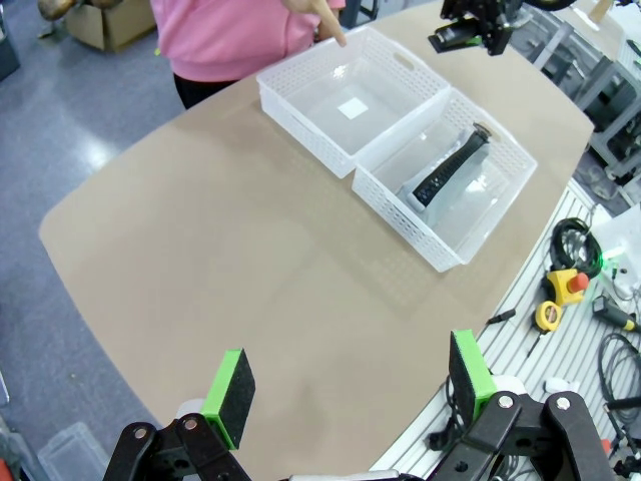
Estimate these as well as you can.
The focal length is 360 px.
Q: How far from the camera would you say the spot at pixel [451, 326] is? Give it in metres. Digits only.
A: 0.511
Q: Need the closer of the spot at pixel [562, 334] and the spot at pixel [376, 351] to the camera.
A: spot at pixel [376, 351]
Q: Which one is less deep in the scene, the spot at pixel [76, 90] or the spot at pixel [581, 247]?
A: spot at pixel [581, 247]
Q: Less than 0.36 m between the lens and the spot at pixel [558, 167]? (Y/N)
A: N
